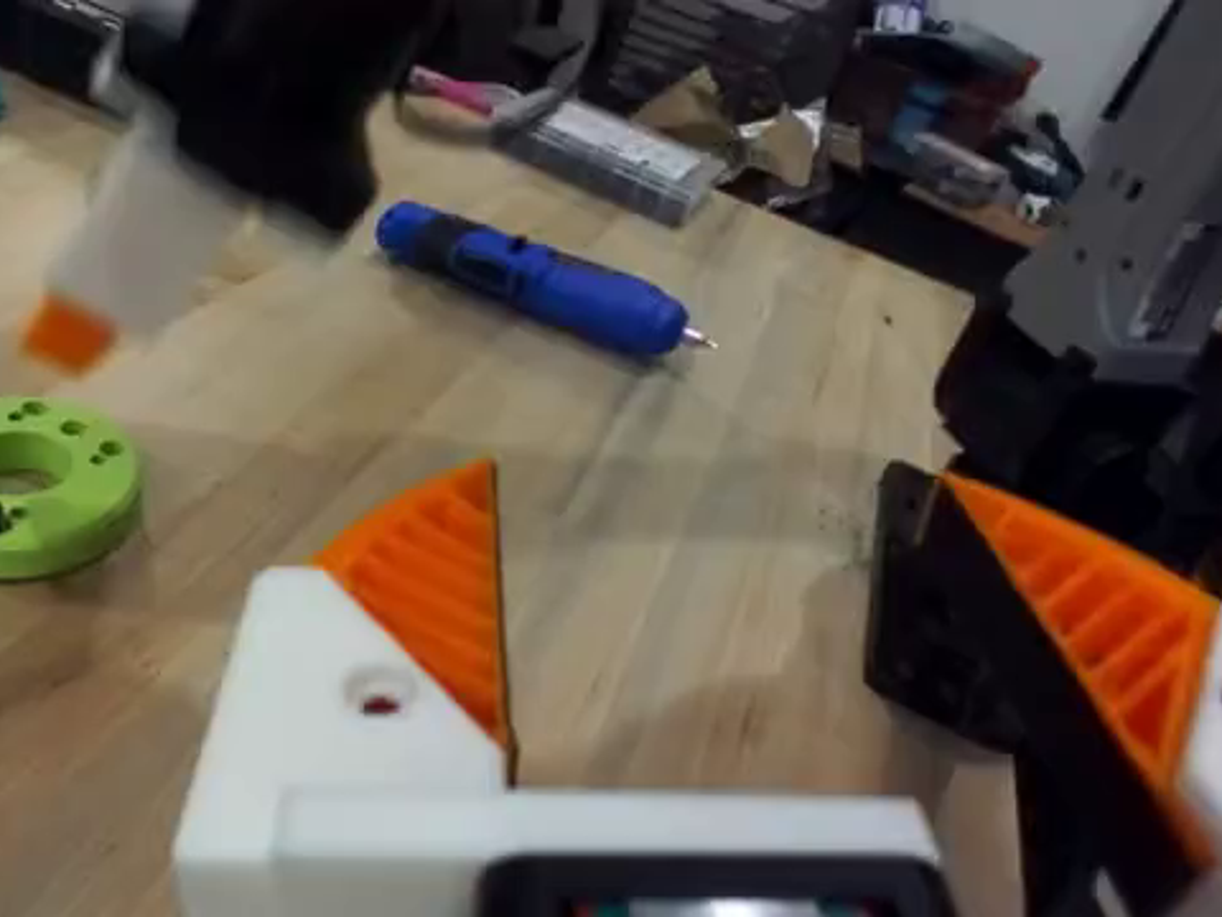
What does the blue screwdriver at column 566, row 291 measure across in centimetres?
approximately 4.2 cm
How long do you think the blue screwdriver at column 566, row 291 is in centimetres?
approximately 23.1 cm
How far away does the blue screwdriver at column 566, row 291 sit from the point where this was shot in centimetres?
approximately 56.9 cm
